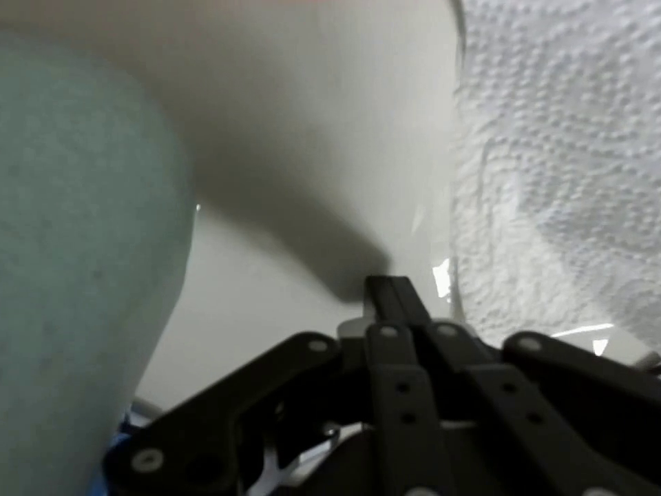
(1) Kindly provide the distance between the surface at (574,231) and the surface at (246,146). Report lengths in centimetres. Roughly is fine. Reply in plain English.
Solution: The distance of the surface at (574,231) from the surface at (246,146) is about 11 centimeters.
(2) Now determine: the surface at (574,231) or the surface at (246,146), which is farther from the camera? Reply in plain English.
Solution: From the camera's viewpoint, the farther of the surface at (574,231) and the surface at (246,146) is the surface at (574,231).
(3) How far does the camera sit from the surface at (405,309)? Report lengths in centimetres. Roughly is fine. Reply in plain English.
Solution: The surface at (405,309) appears at a camera distance of 14 centimeters.
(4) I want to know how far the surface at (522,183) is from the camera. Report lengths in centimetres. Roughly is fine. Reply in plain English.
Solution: The surface at (522,183) is at a depth of 16 centimeters.
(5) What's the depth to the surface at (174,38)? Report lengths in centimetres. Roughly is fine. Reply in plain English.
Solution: The estimated depth of the surface at (174,38) from the camera is 13 centimeters.
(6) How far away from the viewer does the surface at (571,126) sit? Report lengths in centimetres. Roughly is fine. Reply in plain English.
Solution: In this image, the depth of the surface at (571,126) is roughly 14 centimeters.
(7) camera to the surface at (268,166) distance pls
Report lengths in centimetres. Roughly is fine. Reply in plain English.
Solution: The camera's distance to the surface at (268,166) comes out to 15 centimeters.
